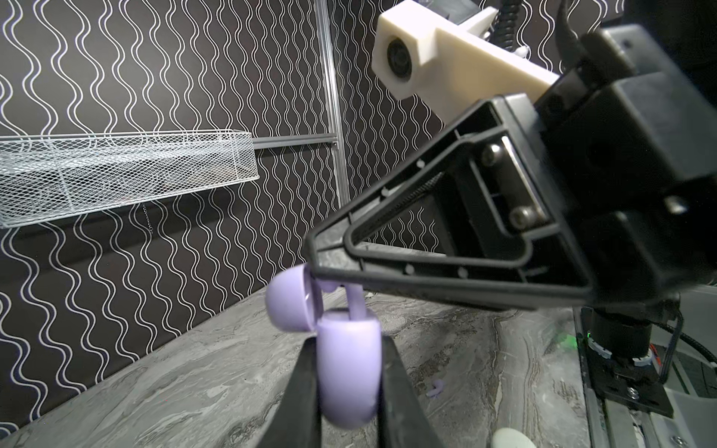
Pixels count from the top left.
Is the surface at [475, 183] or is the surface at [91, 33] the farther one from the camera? the surface at [91, 33]
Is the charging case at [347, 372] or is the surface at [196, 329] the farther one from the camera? the surface at [196, 329]
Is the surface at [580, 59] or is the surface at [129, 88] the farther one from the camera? the surface at [129, 88]
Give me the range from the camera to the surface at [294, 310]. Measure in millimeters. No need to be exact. 87 mm
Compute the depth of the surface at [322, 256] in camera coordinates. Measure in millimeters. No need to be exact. 85 mm
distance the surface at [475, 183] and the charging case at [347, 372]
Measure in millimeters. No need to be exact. 70 mm
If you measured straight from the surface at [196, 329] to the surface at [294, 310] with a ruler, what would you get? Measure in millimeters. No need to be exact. 654 mm
